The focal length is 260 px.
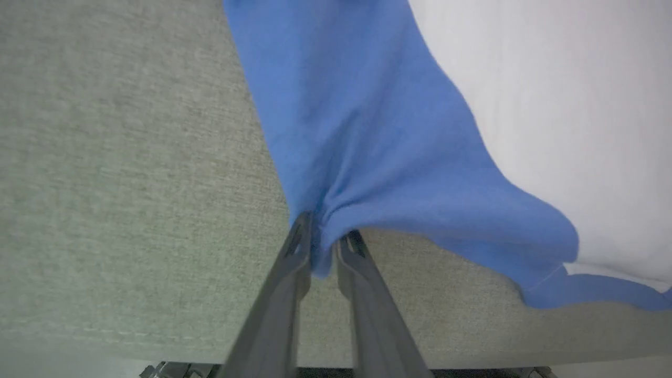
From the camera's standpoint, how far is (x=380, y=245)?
0.437 ft

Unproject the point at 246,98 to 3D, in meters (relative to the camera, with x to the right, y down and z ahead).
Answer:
(-0.038, -0.036, 0.111)

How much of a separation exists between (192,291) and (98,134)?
7.8 cm

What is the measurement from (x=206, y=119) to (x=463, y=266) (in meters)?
0.159

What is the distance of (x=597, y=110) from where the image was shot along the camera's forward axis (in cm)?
14.9

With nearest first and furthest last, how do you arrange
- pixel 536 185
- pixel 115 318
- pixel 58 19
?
pixel 58 19
pixel 115 318
pixel 536 185

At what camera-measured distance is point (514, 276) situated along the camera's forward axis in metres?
0.158

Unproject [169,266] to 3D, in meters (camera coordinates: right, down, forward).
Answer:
(-0.075, 0.038, 0.116)

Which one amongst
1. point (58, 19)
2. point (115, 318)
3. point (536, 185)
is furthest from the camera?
point (536, 185)

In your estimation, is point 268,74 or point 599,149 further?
point 599,149

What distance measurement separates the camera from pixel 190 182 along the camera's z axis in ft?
0.368

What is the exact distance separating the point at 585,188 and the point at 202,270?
21.5 cm

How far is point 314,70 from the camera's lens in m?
0.108

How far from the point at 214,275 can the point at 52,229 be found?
0.069m

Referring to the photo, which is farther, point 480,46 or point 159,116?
point 480,46

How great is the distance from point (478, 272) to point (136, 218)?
0.185m

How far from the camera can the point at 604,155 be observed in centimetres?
15.0

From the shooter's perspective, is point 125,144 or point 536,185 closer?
point 125,144

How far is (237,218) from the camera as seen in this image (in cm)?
11.8

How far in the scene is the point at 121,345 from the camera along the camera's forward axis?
11.9 cm

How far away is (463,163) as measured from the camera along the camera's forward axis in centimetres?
13.0

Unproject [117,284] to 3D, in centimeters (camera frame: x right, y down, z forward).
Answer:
(-9.7, 4.6, 11.2)
